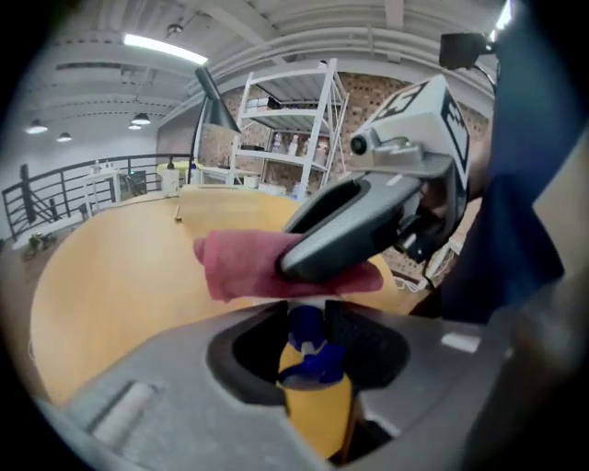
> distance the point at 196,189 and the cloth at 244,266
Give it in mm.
~371 mm
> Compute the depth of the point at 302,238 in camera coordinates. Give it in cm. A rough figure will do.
Around 10 cm.
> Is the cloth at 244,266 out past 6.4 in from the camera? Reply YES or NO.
NO
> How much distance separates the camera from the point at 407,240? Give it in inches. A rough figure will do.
5 in, roughly.
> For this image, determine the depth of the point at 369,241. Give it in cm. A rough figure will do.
It's about 9 cm away.
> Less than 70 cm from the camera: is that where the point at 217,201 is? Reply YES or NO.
YES
